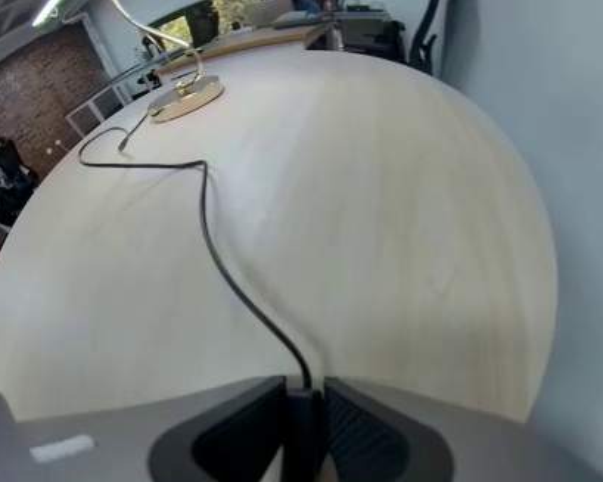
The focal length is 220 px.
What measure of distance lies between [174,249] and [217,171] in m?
0.09

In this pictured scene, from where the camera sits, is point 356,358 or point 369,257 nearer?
point 356,358

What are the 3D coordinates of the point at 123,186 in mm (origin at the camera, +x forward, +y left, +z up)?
(243, 227, 77)

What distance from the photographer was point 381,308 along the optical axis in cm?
11.5

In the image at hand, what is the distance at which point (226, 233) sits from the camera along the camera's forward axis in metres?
0.16

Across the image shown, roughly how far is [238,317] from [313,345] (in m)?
0.05

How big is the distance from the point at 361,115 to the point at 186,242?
0.769 ft

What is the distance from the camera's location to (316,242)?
5.81 inches

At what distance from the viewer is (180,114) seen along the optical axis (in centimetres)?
34.2

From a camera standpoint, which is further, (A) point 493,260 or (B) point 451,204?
(B) point 451,204

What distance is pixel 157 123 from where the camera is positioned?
358 millimetres

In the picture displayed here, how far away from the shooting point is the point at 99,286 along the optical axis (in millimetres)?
154

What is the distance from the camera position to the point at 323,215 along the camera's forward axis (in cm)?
16.0

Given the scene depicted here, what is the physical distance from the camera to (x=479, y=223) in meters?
0.14

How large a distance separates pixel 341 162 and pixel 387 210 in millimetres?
66

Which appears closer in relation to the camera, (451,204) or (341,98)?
(451,204)

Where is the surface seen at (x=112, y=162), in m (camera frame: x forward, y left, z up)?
(0.303, 0.310, 0.140)
